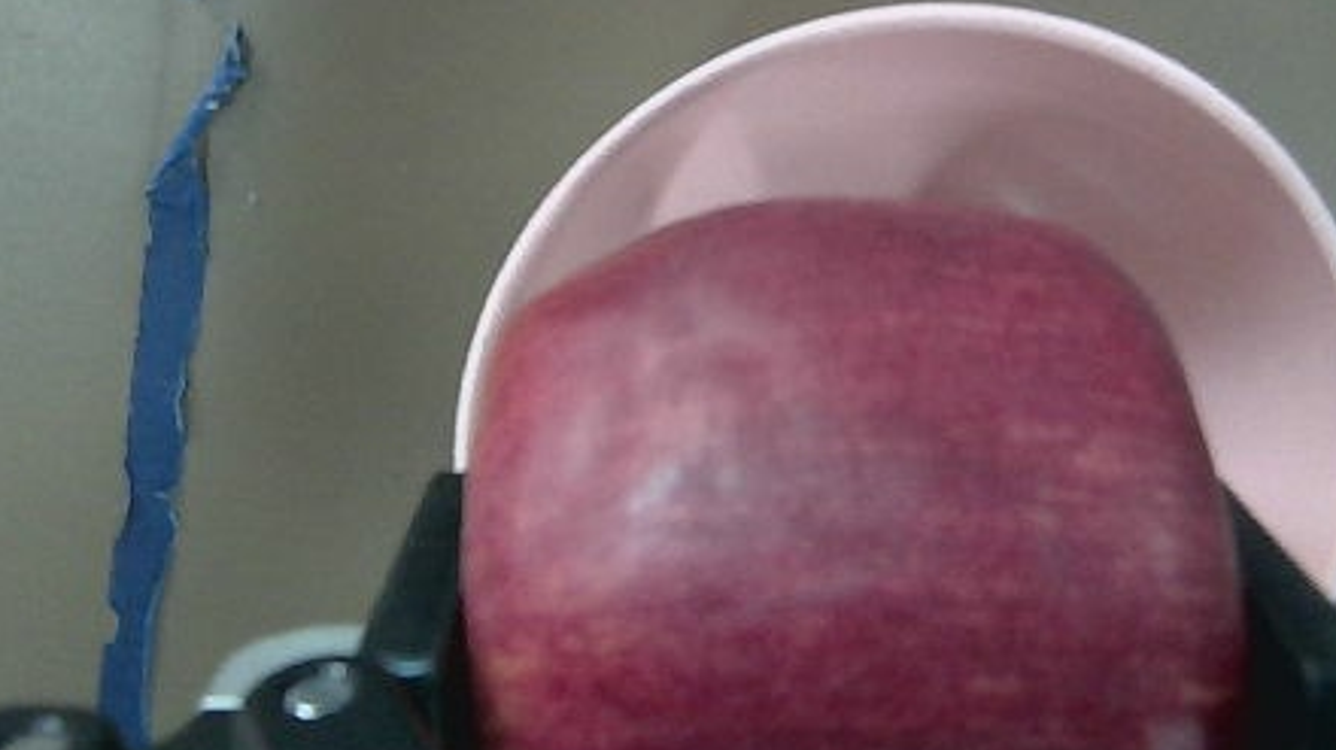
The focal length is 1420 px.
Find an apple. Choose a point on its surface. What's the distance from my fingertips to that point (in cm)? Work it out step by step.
Where the fingertips would meet: at (825, 546), depth ≈ 15.9 cm
Apple: at (851, 572), depth ≈ 11.9 cm
Forward = object depth − fingertip depth = 11.9 − 15.9 = -4.0 cm
Right of the fingertips ≈ -0.1 cm
Down from the fingertips ≈ -0.7 cm
Total distance = √(forward² + right² + down²) = √((-4.0)² + (-0.1)² + (-0.7)²) = 4.1 cm
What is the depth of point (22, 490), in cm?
23.8
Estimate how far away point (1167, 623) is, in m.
0.122
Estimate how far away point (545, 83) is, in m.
0.226
